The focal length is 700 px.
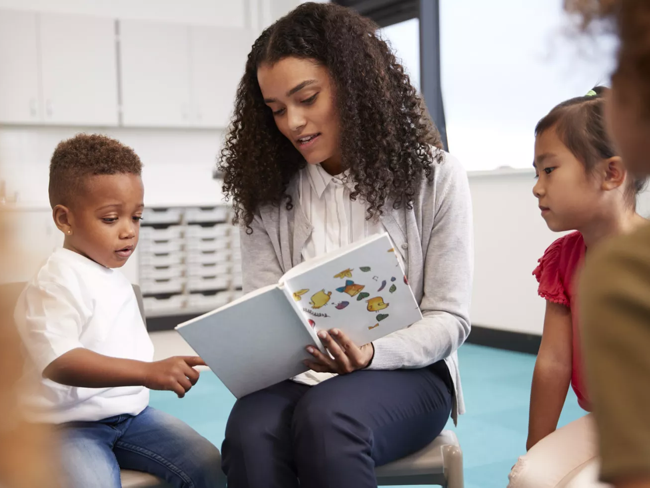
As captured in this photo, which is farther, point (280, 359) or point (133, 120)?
point (133, 120)

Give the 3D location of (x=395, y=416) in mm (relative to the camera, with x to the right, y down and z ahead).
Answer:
(113, 276, 1129)

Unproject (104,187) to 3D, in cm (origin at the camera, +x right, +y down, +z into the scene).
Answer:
(-41, -10, 129)

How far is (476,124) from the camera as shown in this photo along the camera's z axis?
4.04 meters

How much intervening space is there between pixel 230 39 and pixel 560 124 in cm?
404

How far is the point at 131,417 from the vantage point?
1.23 m

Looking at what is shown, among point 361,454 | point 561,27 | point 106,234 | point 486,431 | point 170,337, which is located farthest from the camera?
point 170,337

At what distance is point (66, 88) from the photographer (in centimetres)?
458

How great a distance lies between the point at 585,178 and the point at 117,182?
0.86 m

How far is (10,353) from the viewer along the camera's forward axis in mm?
228

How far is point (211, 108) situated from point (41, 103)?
1.14m

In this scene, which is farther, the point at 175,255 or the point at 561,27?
the point at 175,255

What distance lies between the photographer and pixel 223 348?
3.65ft

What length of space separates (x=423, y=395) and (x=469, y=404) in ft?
5.42

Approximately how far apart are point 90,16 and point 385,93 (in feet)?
12.4

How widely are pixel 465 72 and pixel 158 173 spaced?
7.69 feet

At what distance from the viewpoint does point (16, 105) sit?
4469 millimetres

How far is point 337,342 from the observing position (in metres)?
1.18

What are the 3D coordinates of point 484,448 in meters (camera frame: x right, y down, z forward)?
(0.51, 0.66, 2.26)

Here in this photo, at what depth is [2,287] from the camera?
23 centimetres

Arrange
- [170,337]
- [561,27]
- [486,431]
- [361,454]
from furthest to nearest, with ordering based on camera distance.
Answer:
1. [170,337]
2. [486,431]
3. [361,454]
4. [561,27]

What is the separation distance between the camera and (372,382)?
118 centimetres

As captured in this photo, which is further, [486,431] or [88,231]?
[486,431]
